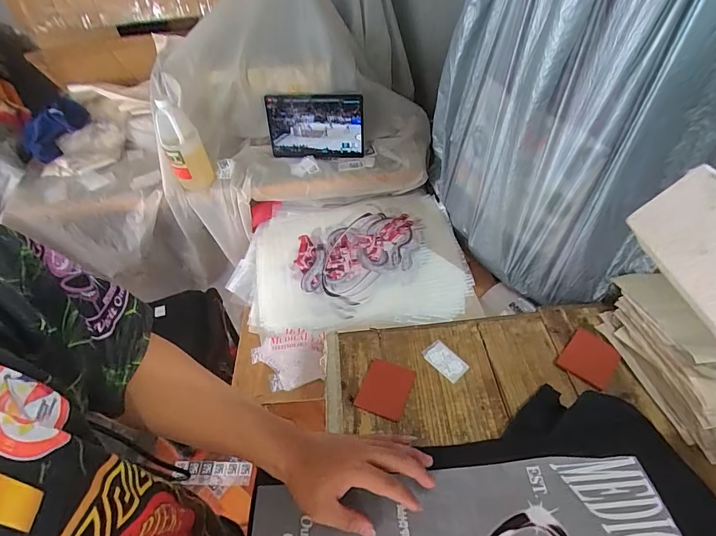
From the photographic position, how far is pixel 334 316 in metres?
0.863

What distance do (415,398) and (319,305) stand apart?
0.325 m

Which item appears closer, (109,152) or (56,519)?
(56,519)

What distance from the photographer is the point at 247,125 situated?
1117 mm

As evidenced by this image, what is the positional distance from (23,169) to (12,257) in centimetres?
120.4

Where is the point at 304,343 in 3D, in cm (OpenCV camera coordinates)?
(-11.4, 16.1, 82.2)

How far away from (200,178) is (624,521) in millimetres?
1109

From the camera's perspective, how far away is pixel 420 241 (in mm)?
985

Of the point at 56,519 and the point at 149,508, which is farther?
the point at 149,508

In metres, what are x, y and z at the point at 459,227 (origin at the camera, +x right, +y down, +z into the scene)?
(0.260, -0.103, 0.987)

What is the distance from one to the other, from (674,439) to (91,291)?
2.615 feet

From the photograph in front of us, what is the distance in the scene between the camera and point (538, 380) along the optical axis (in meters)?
0.651

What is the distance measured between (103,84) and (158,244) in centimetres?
47.8

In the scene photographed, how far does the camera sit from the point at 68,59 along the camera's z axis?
106.8 cm

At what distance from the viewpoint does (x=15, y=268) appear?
23.1cm

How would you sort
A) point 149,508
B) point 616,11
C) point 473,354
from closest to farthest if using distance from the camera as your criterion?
point 149,508, point 616,11, point 473,354

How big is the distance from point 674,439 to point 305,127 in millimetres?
1024

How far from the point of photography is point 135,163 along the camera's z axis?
1.196m

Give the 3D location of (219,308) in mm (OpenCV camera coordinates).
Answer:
(-429, 124, 1190)

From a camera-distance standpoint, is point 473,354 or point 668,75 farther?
point 473,354

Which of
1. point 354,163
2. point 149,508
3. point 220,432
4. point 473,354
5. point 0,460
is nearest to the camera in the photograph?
point 0,460

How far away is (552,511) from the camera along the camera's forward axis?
16.39 inches

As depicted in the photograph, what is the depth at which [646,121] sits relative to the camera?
543 millimetres
